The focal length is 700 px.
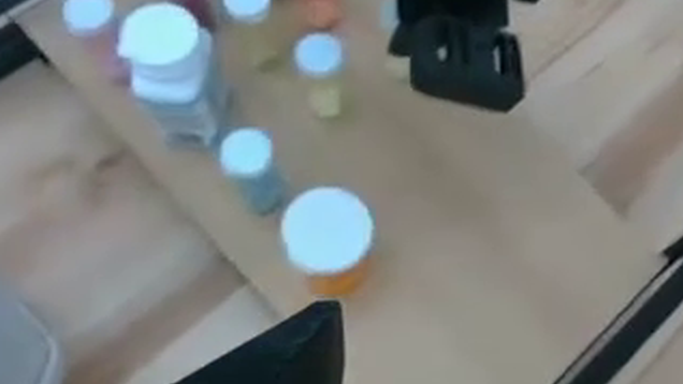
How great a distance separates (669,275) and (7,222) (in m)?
0.41

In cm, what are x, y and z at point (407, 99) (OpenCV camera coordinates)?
(4.4, -6.1, 46.1)

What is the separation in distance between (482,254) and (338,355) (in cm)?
32.6

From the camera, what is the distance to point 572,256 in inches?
16.26

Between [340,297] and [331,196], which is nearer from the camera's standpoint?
[331,196]

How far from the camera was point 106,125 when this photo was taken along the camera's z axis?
0.51 metres

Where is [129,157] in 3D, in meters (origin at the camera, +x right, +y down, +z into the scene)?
(-0.139, -0.023, 0.503)

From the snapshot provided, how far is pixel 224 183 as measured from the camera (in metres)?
0.44

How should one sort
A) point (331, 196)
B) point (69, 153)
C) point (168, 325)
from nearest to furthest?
point (331, 196) < point (168, 325) < point (69, 153)

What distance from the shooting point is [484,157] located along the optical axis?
442mm

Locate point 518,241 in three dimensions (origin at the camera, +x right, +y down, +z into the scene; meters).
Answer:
(0.110, 0.031, 0.419)

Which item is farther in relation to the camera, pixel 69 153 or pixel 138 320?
pixel 69 153

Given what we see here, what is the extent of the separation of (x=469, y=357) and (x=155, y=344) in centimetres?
19.5

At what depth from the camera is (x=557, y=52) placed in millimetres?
524

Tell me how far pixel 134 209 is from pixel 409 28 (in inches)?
9.78

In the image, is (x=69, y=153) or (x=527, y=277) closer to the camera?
(x=527, y=277)

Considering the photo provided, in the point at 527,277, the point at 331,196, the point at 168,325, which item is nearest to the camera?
the point at 331,196

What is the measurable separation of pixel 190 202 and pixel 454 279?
16.6 centimetres

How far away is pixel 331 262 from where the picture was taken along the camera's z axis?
351 mm

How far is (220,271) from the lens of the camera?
18.45 inches

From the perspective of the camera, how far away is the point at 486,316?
40.2 cm

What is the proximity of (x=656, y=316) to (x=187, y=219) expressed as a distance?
0.32 m

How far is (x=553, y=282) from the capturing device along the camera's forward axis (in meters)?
0.41
